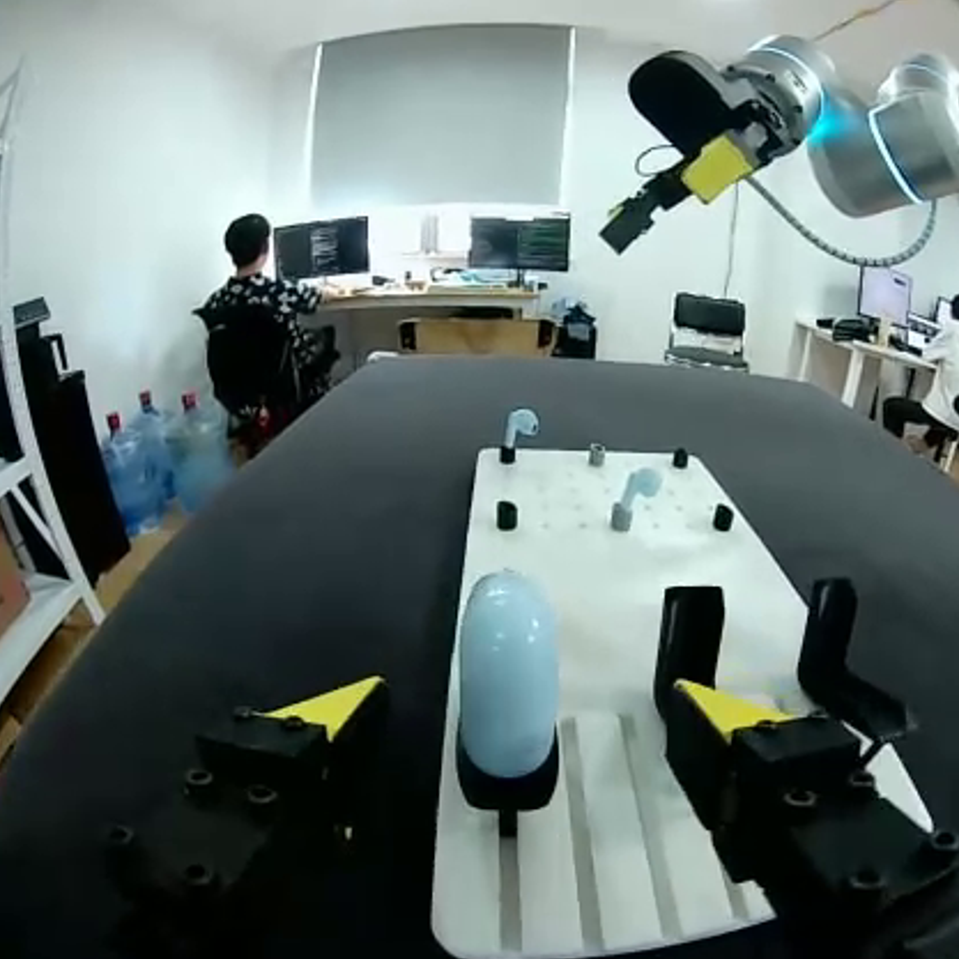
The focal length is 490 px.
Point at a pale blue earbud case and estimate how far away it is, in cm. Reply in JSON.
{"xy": [511, 670], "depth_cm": 10.5}
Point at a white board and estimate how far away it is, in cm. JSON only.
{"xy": [603, 578], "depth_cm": 21.6}
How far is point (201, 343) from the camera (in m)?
2.05
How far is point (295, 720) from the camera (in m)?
0.08
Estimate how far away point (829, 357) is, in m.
2.42
